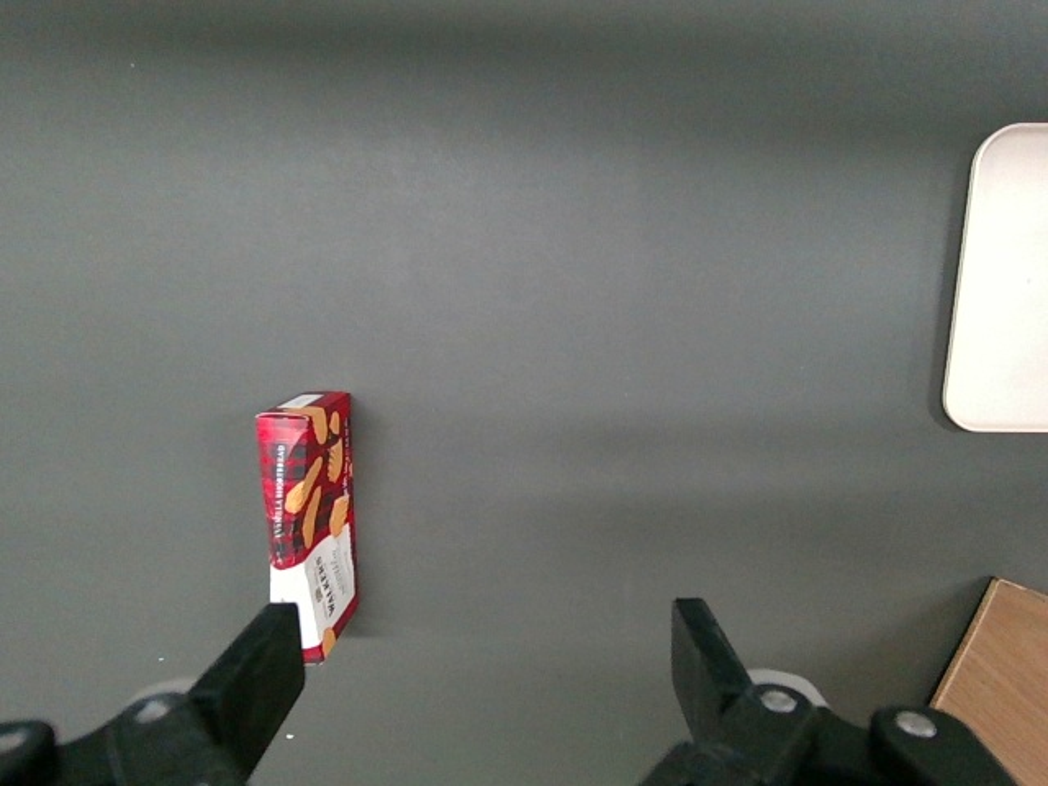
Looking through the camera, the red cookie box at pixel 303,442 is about 45.3 cm away.
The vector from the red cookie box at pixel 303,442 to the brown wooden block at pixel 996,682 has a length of 60.1 cm.
